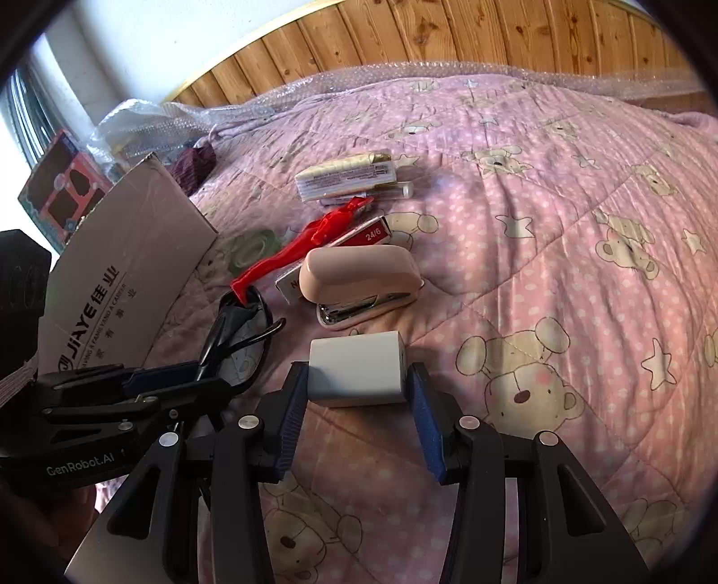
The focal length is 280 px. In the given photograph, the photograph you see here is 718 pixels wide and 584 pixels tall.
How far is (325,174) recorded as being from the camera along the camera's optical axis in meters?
0.193

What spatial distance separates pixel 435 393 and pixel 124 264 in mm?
254

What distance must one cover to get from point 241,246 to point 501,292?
214 mm

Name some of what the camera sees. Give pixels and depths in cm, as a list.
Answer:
- pink quilt (561,252): 12.9 cm
- white charger (357,375): 11.2 cm
- pink stapler (359,281): 12.9 cm

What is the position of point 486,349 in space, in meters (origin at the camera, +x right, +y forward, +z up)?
(0.061, 0.118, -0.024)

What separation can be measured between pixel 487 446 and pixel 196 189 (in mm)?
539

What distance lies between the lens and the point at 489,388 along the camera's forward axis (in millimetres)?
107

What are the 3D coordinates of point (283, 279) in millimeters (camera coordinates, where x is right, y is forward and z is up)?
(-39, 145, 10)

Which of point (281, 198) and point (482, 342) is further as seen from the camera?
point (281, 198)

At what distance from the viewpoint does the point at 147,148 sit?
0.594m

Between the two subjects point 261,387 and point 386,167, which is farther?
point 386,167

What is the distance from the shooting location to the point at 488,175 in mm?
185

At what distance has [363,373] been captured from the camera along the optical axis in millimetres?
112

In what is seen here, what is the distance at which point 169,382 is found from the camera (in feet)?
0.461

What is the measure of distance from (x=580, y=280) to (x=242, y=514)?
175 millimetres

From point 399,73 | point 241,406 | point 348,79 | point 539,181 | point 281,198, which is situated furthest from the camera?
point 348,79

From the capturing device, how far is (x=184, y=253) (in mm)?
237

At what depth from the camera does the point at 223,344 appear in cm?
14.8
